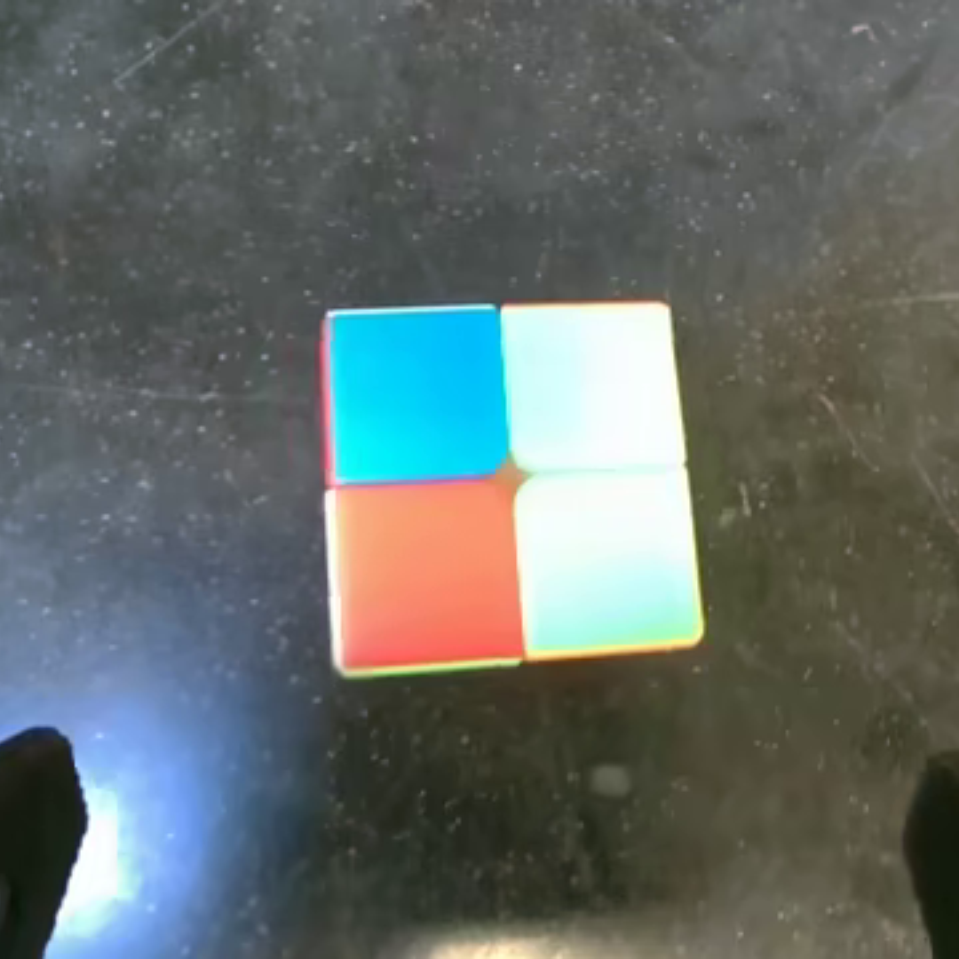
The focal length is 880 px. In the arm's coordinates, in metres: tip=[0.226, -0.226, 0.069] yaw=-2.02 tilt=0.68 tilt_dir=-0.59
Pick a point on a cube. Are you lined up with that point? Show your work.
Cube: pixel (496, 496)
Spot straight below the gripper: (458, 713)
Gap right in the image ≈ 0.001 m
Gap up in the image ≈ 0.033 m
Image right, in the arm's axes = (cos(yaw), sin(yaw)) = (cos(-2.02), sin(-2.02)) = (-0.434, -0.901)
Image up, in the arm's axes = (-sin(yaw), cos(yaw)) = (0.901, -0.434)
Move = gap right × image right + gap up × image up = 0.001 × (-0.434, -0.901) + 0.033 × (0.901, -0.434) = (0.029, -0.015) m
Goal = tip + move = (0.226, -0.226) + (0.029, -0.015) = (0.255, -0.241) m
Distance to move = √(0.029² + (-0.015)²) = 0.033 m
Lined up (within 0.02 m)? 0.033 ≥ 0.02, so no
